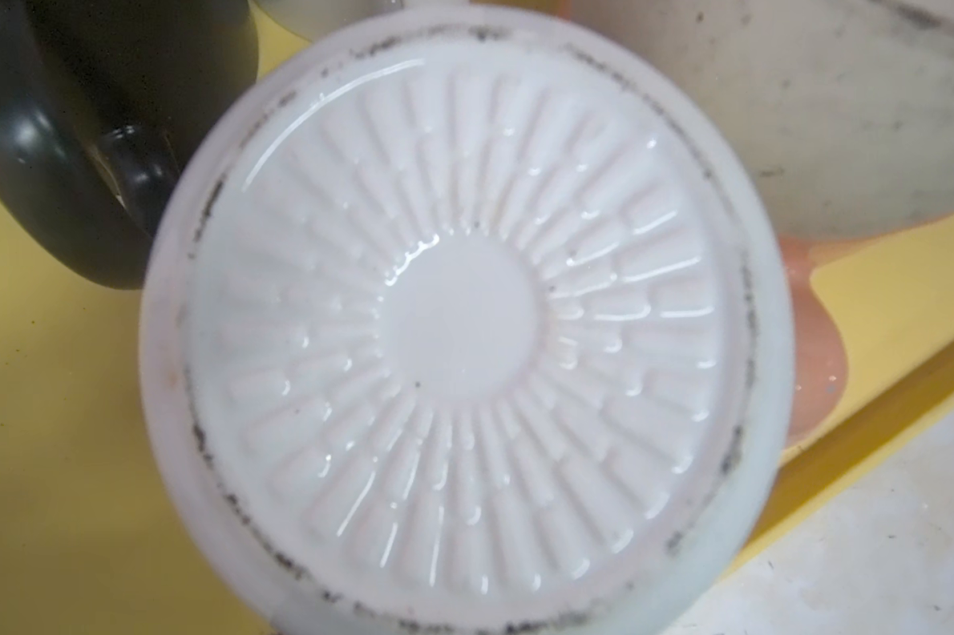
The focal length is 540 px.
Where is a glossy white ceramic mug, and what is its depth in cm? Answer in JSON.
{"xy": [462, 324], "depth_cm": 7.4}
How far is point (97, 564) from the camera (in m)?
0.151
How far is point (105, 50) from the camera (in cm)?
11.1
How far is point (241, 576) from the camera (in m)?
0.070
